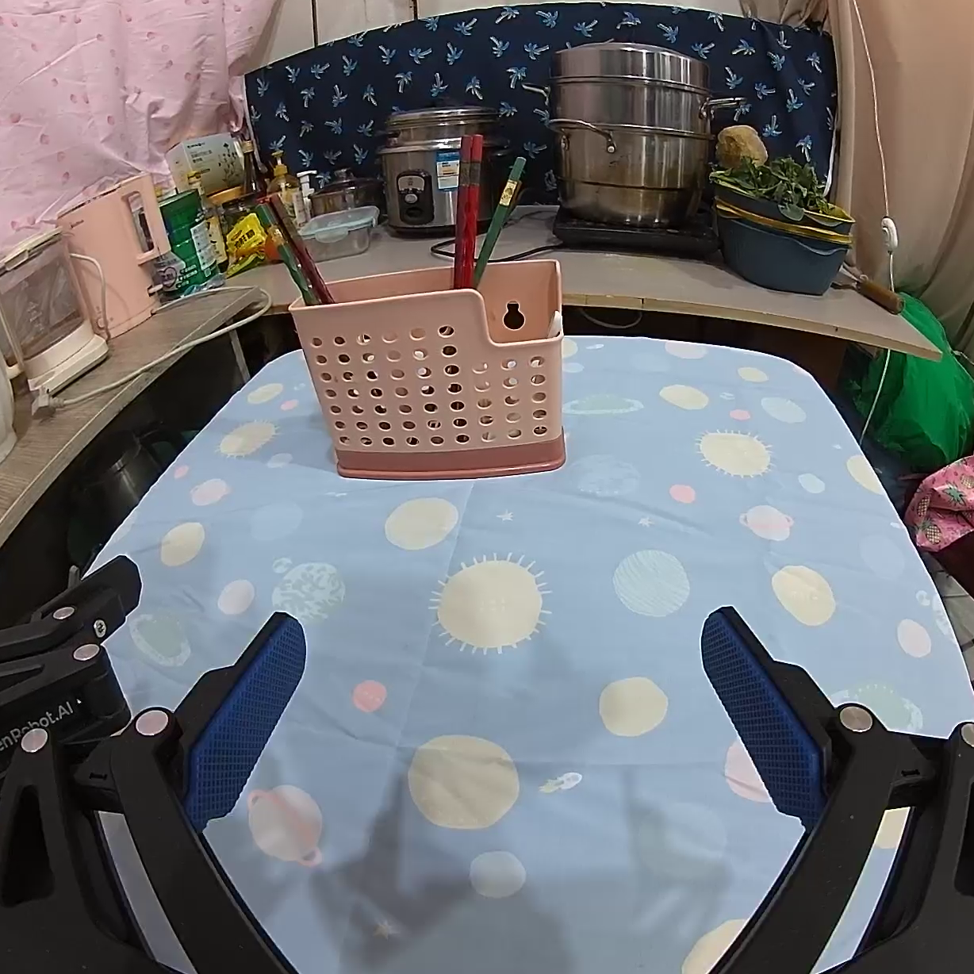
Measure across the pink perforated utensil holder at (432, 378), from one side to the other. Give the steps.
Real size ≈ 16.1 cm
Edges: (424, 269), (439, 478)
Apparent size = √((439 - 424)² + (478 - 269)²) = 210 px
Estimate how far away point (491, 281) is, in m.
0.340
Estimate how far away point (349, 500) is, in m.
0.366
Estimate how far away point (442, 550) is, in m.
0.321
